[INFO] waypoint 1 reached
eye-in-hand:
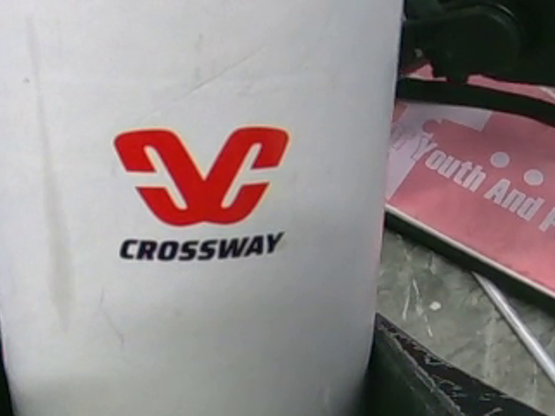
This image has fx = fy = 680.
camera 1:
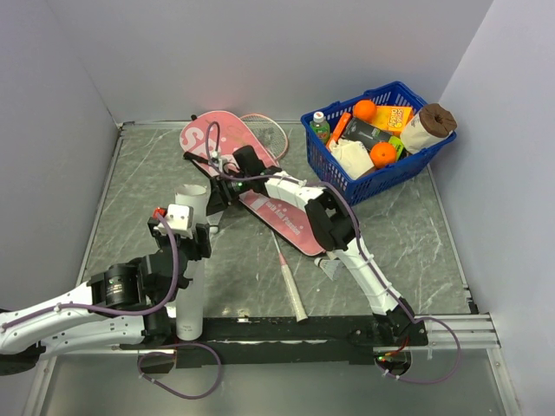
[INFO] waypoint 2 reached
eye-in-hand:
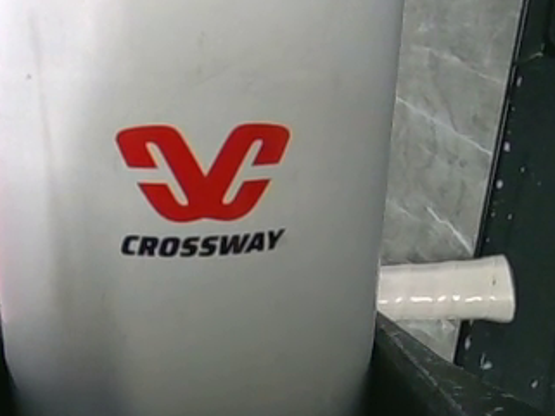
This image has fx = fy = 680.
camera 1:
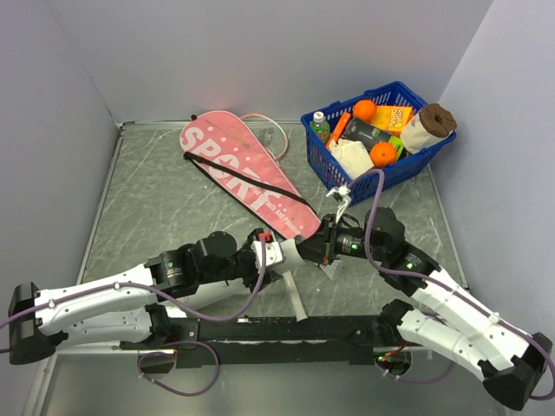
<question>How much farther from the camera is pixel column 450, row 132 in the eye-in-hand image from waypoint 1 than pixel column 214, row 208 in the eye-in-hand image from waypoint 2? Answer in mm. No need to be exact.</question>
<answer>392</answer>
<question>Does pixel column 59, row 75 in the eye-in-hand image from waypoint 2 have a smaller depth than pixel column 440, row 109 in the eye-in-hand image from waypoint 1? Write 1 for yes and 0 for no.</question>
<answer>1</answer>
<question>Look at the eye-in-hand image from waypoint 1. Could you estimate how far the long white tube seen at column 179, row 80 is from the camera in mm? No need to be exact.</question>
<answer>77</answer>
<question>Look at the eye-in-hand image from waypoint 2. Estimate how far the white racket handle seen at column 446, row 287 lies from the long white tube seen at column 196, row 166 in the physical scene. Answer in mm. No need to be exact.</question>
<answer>253</answer>
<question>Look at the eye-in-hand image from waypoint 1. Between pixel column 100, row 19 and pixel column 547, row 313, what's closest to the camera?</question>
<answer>pixel column 100, row 19</answer>
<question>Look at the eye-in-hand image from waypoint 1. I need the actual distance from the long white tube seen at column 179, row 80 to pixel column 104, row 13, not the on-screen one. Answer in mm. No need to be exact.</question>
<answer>11</answer>
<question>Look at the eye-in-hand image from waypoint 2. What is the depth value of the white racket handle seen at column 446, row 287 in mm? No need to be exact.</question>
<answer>314</answer>
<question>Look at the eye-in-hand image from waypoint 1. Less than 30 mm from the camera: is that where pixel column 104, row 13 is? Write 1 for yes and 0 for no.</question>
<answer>0</answer>
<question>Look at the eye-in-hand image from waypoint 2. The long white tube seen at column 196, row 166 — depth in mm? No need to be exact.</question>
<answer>80</answer>
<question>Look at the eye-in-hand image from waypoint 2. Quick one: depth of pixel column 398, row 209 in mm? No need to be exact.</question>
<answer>353</answer>
